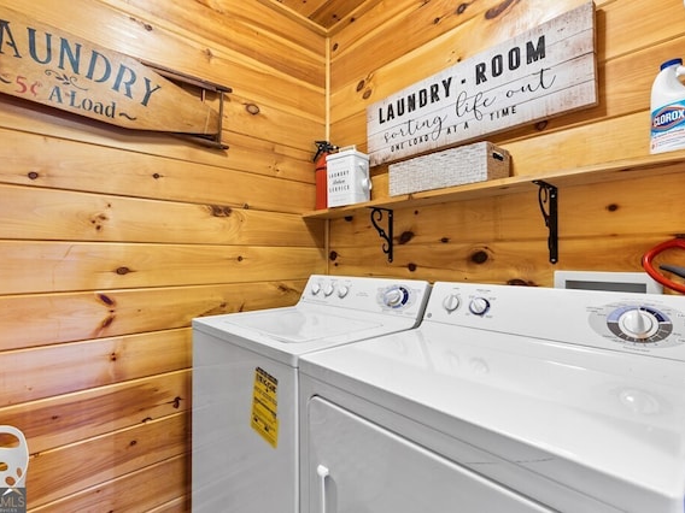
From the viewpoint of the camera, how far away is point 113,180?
4.02 ft

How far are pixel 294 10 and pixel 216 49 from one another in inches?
21.4

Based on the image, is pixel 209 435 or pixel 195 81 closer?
pixel 209 435

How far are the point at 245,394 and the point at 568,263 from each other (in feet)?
3.38

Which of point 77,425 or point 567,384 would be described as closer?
point 567,384

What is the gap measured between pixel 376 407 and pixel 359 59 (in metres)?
1.69

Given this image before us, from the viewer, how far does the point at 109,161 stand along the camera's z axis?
1.21 meters

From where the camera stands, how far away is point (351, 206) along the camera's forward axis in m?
1.51

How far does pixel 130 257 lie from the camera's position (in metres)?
1.25

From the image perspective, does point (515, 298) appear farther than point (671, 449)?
Yes

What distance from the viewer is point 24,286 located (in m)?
1.06

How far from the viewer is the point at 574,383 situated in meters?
0.68

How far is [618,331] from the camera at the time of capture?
32.9 inches

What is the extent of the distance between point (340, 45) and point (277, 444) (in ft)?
6.16

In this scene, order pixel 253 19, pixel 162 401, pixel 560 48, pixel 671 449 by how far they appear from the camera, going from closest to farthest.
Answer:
1. pixel 671 449
2. pixel 560 48
3. pixel 162 401
4. pixel 253 19

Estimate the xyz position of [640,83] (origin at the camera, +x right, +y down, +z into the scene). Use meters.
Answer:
(0.81, -0.47, 1.01)

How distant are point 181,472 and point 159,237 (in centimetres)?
89

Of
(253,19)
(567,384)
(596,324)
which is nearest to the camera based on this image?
(567,384)

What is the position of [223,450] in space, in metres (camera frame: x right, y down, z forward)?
(-0.36, 0.59, 1.10)

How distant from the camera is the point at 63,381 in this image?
1.12 meters

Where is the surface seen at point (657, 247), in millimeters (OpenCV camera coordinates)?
(817, -23, 962)

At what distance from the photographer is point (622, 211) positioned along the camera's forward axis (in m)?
1.04

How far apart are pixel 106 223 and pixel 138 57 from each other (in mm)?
609
